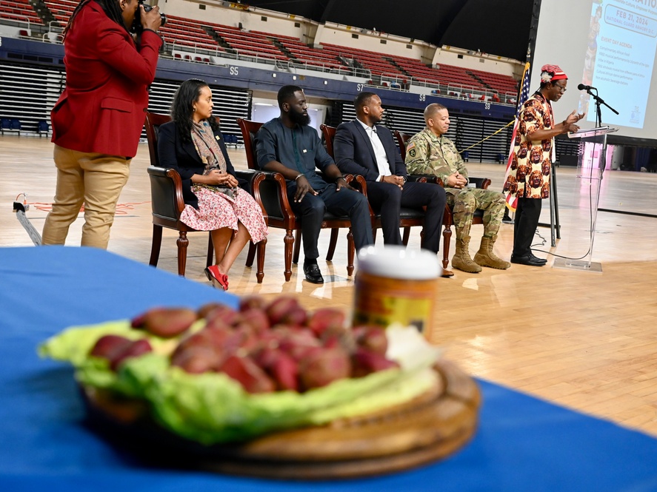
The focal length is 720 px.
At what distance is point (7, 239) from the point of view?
4727mm

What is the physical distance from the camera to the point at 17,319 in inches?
37.7

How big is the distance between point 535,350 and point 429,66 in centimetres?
2484

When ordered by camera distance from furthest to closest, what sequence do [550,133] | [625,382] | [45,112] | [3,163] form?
[45,112] → [3,163] → [550,133] → [625,382]

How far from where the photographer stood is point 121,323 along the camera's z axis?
2.41ft

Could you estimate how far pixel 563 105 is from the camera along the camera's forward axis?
6.61 metres

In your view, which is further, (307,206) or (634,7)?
(634,7)

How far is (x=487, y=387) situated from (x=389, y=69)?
24757 millimetres

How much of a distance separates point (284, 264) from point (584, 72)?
3.74 meters

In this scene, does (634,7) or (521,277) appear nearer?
(521,277)

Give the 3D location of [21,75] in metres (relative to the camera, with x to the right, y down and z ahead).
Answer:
(-7.14, -3.98, 16.87)

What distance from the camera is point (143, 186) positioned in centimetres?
898

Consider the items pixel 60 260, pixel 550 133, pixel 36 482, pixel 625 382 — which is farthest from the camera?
pixel 550 133

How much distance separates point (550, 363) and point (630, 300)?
1672 millimetres

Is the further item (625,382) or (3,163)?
(3,163)

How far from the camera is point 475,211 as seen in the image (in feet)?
16.9

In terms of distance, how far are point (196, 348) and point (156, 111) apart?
19.5 meters

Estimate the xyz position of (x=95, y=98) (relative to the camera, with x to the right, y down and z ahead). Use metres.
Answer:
(-1.00, -0.63, 3.11)

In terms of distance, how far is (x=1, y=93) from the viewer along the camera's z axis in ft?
54.9

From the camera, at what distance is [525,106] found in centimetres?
519

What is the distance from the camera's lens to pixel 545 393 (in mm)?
2517

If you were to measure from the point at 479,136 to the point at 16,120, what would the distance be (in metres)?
15.1

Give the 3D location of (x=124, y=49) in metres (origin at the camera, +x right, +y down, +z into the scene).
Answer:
(-0.85, -0.82, 3.00)
